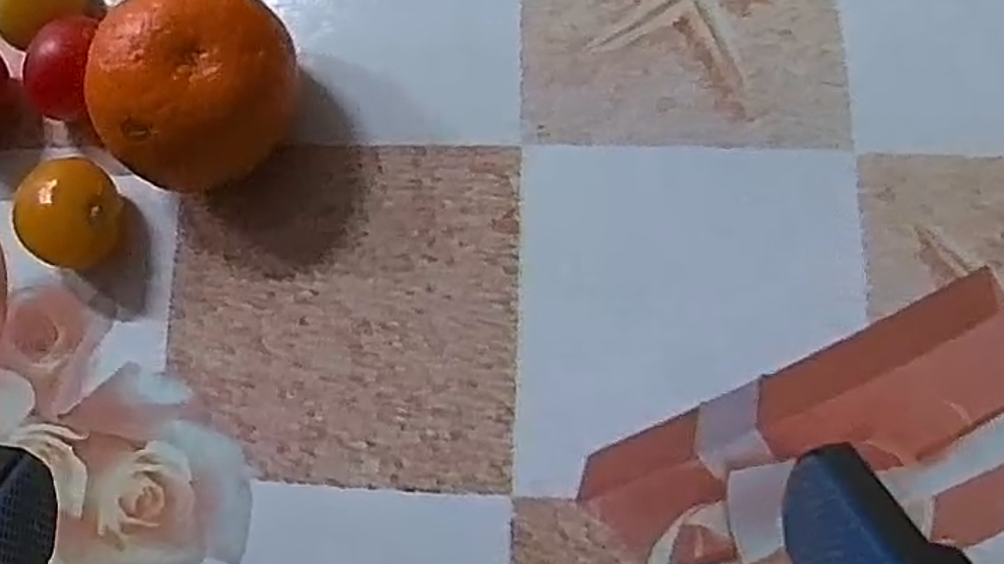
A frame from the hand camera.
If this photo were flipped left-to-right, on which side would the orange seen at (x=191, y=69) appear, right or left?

right

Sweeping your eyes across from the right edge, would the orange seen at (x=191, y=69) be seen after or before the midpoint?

after

